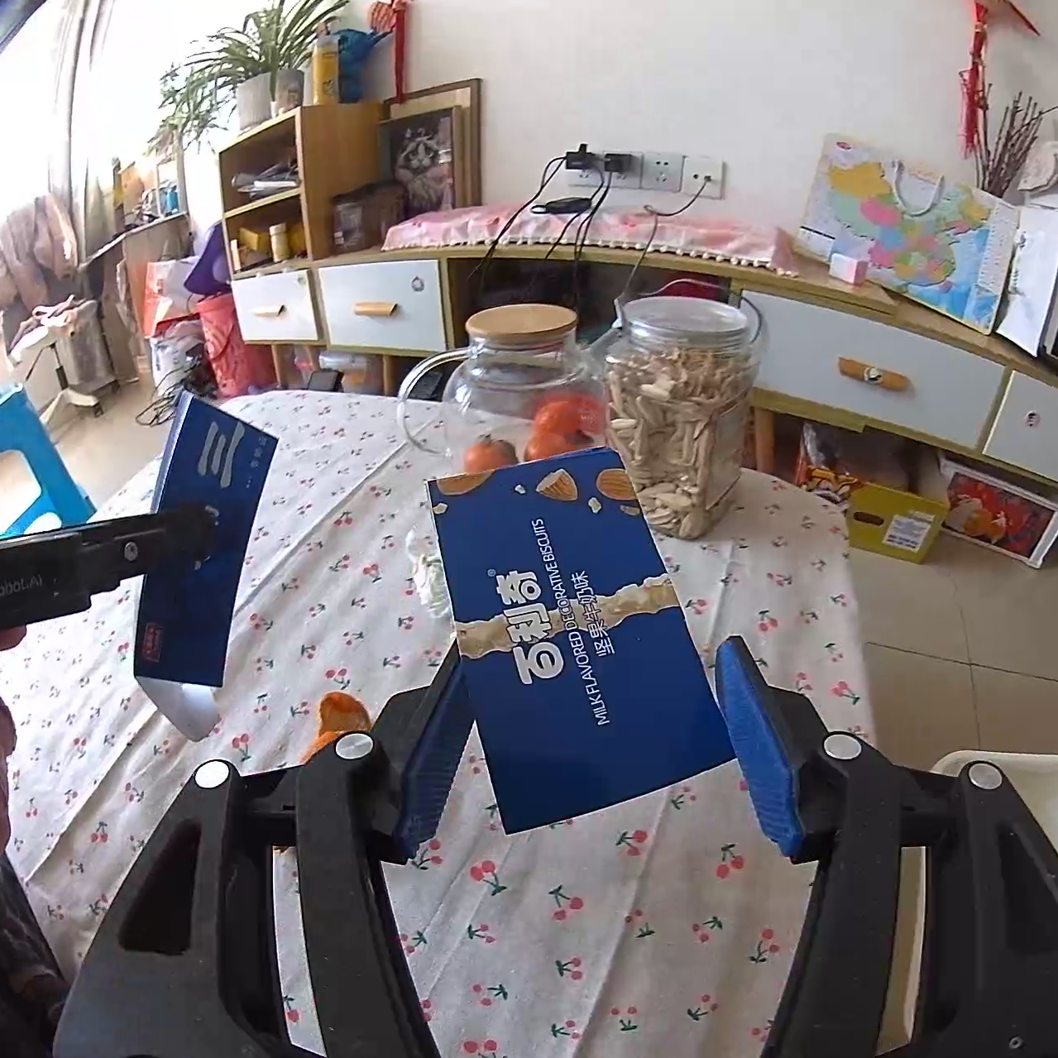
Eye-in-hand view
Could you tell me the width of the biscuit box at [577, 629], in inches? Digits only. 2.0
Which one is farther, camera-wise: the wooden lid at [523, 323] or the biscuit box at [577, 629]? wooden lid
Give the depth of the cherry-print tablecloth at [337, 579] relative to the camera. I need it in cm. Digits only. 31.9
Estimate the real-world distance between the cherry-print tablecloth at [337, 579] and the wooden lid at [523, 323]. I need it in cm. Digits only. 22.7
